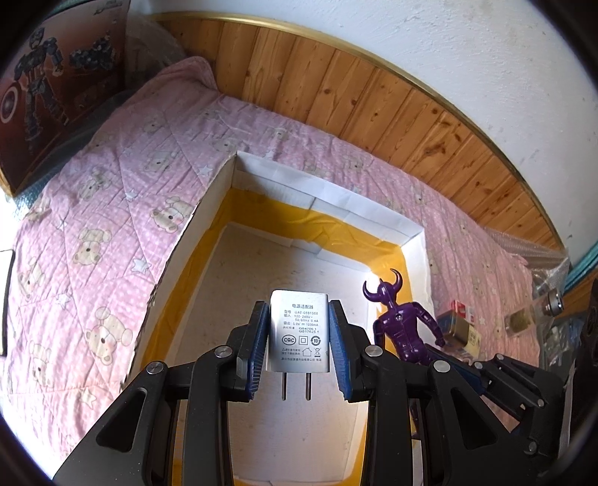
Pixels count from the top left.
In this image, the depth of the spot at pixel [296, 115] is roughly 50.5 centimetres.
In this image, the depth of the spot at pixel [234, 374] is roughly 7.2 centimetres.
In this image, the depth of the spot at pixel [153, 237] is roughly 25.7 centimetres.
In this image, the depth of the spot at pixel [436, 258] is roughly 40.9 centimetres.
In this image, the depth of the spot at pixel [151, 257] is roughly 24.5 centimetres.
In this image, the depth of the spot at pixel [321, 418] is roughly 20.9 centimetres.
